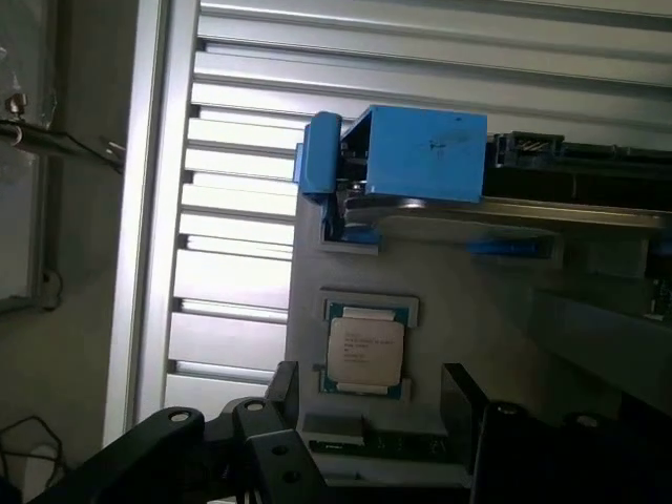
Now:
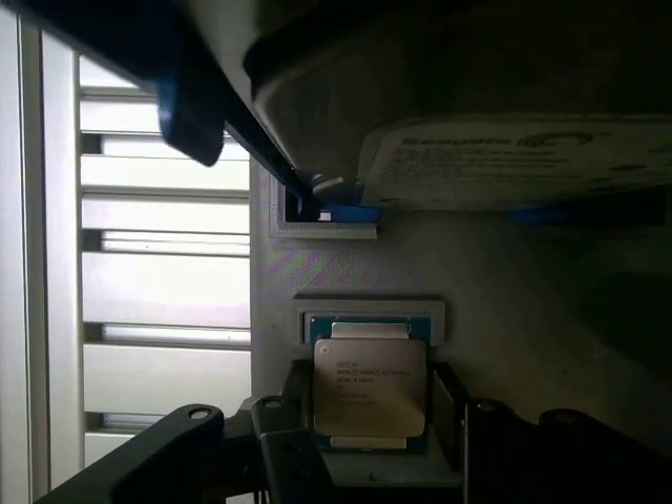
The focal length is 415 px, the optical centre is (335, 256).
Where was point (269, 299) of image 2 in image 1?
[303, 289]
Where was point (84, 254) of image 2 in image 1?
[179, 250]
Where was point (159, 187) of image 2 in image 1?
[233, 209]
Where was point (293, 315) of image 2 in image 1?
[318, 301]
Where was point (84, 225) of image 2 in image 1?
[181, 231]
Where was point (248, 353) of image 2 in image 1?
[283, 326]
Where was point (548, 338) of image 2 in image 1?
[486, 328]
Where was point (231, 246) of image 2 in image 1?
[279, 252]
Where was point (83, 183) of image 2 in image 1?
[182, 202]
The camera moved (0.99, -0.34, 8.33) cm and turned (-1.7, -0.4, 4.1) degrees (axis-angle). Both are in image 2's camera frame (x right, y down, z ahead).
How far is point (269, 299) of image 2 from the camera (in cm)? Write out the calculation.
Match in image 1: (303, 289)
Lens distortion: small
With the camera's turn undone = (303, 289) rotated by (1.7, 0.4, -4.1) degrees = (308, 279)
Disparity in x = 308 - 269 = 39 px
Pixels from centre = 308 - 335 = -27 px
Depth = (focal length × move right - pixels from centre × move ahead) / disparity = (415 × 0.99 - (-27) × 8.33) / 39 = (410.85 - (-224.91)) / 39 = 635.76 / 39 = 16.3 cm
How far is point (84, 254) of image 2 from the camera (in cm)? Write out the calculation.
Match in image 1: (179, 250)
Lens distortion: small
With the camera's turn undone = (179, 250) rotated by (1.7, 0.4, -4.1) degrees = (182, 249)
Disparity in x = 182 - 84 = 98 px
Pixels from centre = 182 - 335 = -153 px
Depth = (focal length × move right - pixels from centre × move ahead) / disparity = (415 × 0.99 - (-153) × 8.33) / 98 = (410.85 - (-1274.49)) / 98 = 1685.34 / 98 = 17.2 cm
